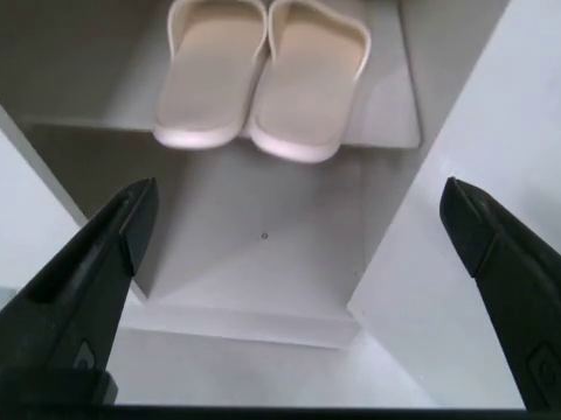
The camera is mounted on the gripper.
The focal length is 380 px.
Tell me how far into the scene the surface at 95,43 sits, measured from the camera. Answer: 35 cm
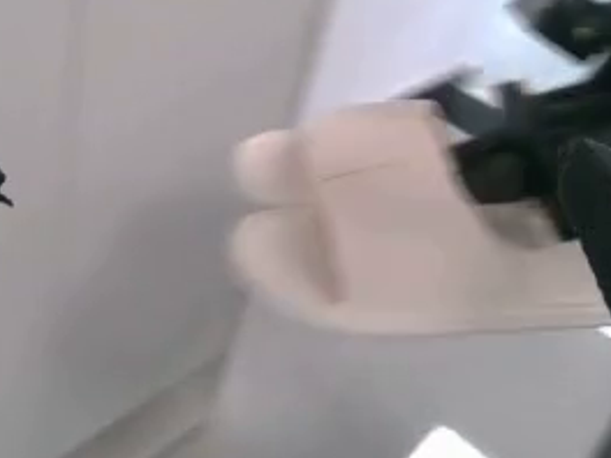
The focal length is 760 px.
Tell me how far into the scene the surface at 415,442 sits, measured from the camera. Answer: 98 cm
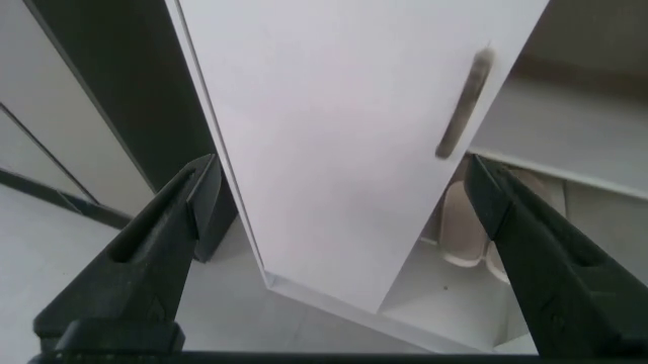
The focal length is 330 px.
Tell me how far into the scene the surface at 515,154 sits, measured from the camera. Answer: 38 cm
